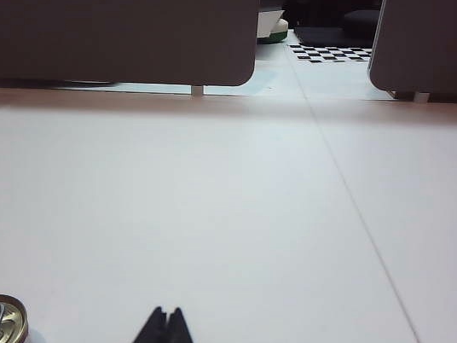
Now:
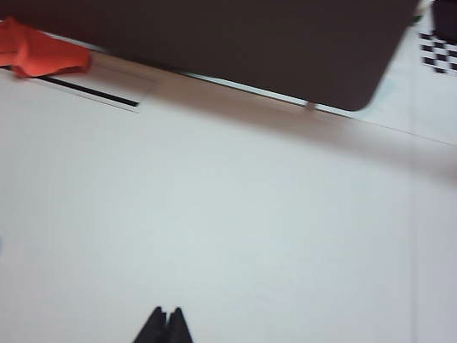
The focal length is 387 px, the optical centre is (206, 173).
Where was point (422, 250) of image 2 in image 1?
[347, 171]
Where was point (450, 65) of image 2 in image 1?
[324, 57]
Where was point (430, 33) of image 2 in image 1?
[298, 44]
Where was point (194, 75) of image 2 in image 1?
[66, 87]
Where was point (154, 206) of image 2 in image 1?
[4, 188]
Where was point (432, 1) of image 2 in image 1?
[294, 27]
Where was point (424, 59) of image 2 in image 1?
[299, 57]
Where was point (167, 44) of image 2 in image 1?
[24, 50]
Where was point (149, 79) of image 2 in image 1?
[10, 95]
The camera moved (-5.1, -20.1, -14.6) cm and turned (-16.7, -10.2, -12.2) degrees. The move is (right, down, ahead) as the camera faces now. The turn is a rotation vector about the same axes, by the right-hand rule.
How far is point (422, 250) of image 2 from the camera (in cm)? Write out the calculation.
In image 1: (347, 171)
Lens distortion: small
Corrected for the turn = (347, 171) rotated by (16.7, 10.2, 12.2) degrees = (448, 92)
Disparity in y = 92 - 250 = -158 px
Pixels from centre = 92 - 173 = -81 px
Depth = (focal length × move down - pixels from centre × move ahead) / disparity = (387 × (-20.1) - (-81) × (-14.6)) / (-158) = (-7778.7 - 1182.6) / (-158) = -8961.3 / (-158) = 56.7 cm
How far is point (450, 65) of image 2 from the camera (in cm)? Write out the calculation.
In image 1: (324, 57)
Lens distortion: small
Corrected for the turn = (324, 57) rotated by (16.7, 10.2, 12.2) degrees = (470, -54)
Disparity in y = -54 - 65 = -119 px
Pixels from centre = -54 - 173 = -227 px
Depth = (focal length × move down - pixels from centre × move ahead) / disparity = (387 × (-20.1) - (-227) × (-14.6)) / (-119) = (-7778.7 - 3314.2) / (-119) = -11092.9 / (-119) = 93.2 cm
